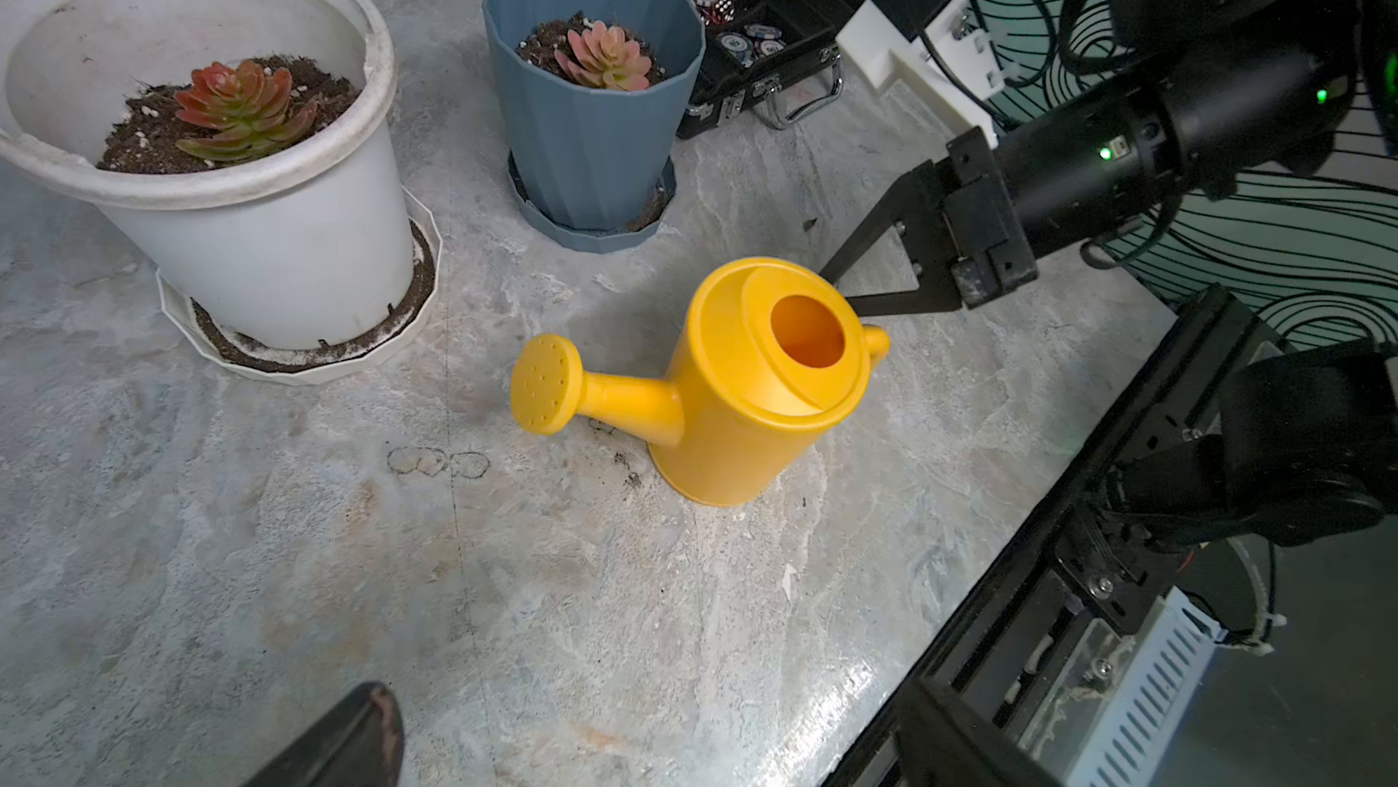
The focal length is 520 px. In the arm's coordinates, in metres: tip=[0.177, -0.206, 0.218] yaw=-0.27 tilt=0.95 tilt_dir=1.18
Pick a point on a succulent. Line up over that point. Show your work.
Succulent: at (235, 103)
Spot straight below the gripper: (584, 699)
Error right in the picture ≈ -0.193 m
Error up in the picture ≈ 0.248 m
Picture right, in the arm's axes = (cos(yaw), sin(yaw)) = (cos(-0.27), sin(-0.27)) = (0.964, -0.267)
Picture up, in the arm's axes = (-sin(yaw), cos(yaw)) = (0.267, 0.964)
Move = error right · picture right + error up · picture up = -0.193 · (0.964, -0.267) + 0.248 · (0.267, 0.964) = (-0.120, 0.291) m
Goal = tip + move = (0.177, -0.206) + (-0.120, 0.291) = (0.057, 0.085) m
Distance to move = √((-0.120)² + 0.291²) = 0.315 m
Already lined up (within 0.02 m)? 0.315 ≥ 0.02, so no
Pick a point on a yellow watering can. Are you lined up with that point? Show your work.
Yellow watering can: at (774, 360)
Spot straight below the gripper: (584, 699)
Error right in the picture ≈ 0.075 m
Error up in the picture ≈ 0.131 m
Picture right, in the arm's axes = (cos(yaw), sin(yaw)) = (cos(-0.27), sin(-0.27)) = (0.964, -0.267)
Picture up, in the arm's axes = (-sin(yaw), cos(yaw)) = (0.267, 0.964)
Move = error right · picture right + error up · picture up = 0.075 · (0.964, -0.267) + 0.131 · (0.267, 0.964) = (0.107, 0.106) m
Goal = tip + move = (0.177, -0.206) + (0.107, 0.106) = (0.284, -0.100) m
Distance to move = √(0.107² + 0.106²) = 0.151 m
Lined up (within 0.02 m)? 0.151 ≥ 0.02, so no
